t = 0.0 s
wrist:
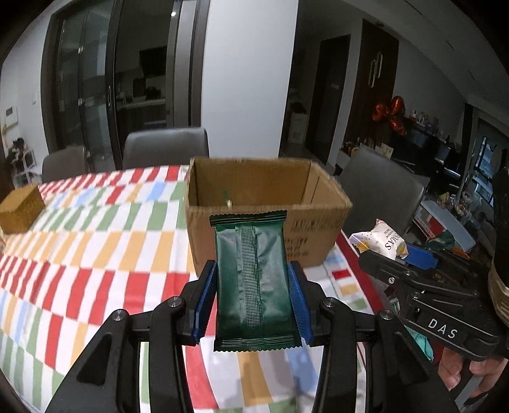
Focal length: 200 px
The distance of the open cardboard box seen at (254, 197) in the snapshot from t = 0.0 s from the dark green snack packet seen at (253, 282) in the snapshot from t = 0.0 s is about 29.5 cm.
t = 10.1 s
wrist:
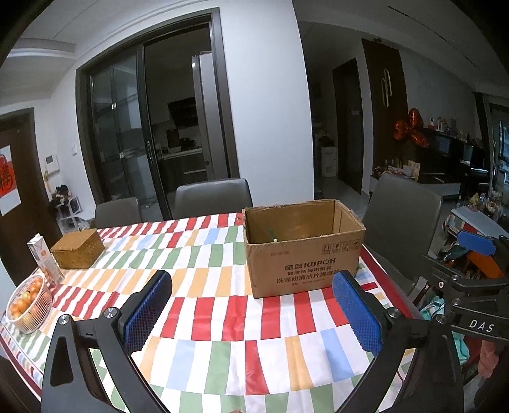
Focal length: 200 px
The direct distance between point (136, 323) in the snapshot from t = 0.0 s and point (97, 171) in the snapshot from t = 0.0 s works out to 198.1 cm.
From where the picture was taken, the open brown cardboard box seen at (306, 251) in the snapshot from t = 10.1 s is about 33.5 cm away.
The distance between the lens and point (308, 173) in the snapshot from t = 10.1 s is 150.5 cm.
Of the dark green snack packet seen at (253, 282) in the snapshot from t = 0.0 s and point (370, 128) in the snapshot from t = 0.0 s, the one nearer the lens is the dark green snack packet seen at (253, 282) in the snapshot from t = 0.0 s.
